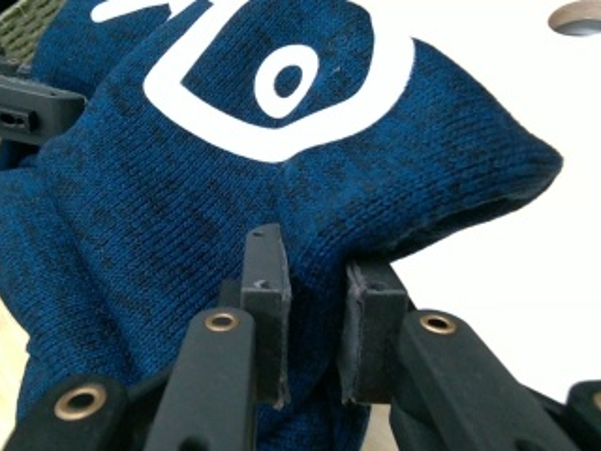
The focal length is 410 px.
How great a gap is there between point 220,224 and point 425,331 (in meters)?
0.061

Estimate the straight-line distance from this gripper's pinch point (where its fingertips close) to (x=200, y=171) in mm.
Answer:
35

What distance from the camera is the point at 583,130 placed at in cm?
28.0

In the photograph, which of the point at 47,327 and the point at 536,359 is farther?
the point at 536,359

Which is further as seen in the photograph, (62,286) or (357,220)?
(62,286)

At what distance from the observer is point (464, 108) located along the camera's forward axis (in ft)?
0.270

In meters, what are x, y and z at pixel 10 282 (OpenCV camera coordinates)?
(-0.080, 0.016, 0.105)

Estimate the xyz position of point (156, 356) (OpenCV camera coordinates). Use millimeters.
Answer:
(-36, 33, 100)

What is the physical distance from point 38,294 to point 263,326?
0.069m

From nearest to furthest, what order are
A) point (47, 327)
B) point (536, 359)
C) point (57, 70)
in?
1. point (47, 327)
2. point (57, 70)
3. point (536, 359)

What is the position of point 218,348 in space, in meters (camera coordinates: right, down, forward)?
(-0.012, 0.018, 0.059)

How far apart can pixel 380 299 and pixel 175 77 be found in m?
0.095

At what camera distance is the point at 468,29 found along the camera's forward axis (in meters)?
0.371

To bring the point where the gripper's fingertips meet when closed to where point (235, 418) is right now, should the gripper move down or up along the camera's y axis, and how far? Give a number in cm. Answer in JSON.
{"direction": "down", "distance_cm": 1.6}

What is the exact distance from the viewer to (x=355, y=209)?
82 mm

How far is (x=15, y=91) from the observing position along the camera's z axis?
0.148 m

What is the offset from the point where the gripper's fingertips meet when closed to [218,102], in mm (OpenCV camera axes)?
(-23, -43, 5)

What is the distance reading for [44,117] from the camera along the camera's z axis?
0.498ft

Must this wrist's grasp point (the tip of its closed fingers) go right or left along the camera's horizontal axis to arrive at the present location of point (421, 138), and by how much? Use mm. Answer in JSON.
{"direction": "right", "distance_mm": 25}

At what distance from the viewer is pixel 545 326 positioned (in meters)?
0.220

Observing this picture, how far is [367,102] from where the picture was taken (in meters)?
0.091

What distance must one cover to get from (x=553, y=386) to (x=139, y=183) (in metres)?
0.208

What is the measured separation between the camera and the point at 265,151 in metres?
0.105

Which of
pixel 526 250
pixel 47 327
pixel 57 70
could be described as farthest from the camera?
pixel 526 250

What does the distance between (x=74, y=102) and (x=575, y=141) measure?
29.3 cm

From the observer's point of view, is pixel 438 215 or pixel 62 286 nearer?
pixel 438 215

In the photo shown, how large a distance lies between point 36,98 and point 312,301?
138 millimetres
